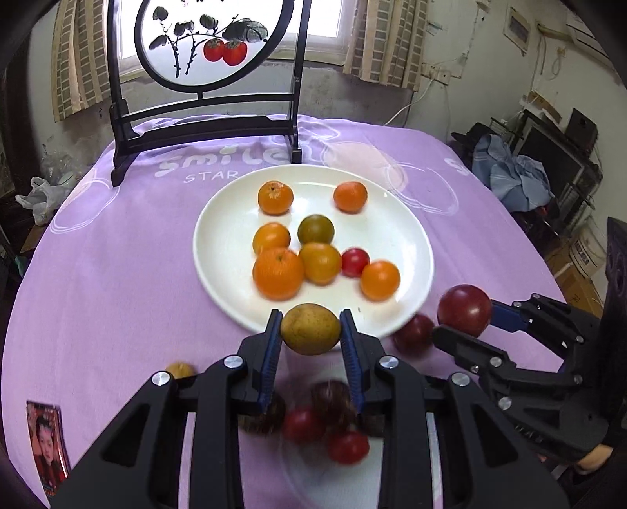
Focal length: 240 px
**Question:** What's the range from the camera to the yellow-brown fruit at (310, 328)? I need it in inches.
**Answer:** 4.0

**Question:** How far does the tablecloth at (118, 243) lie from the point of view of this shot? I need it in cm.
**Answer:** 23.5

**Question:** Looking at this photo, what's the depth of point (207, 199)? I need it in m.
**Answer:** 0.301

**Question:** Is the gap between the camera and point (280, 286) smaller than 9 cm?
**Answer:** No.

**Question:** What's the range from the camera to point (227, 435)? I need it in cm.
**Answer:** 4.6

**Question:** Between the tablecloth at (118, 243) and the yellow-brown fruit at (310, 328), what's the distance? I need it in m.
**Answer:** 0.282

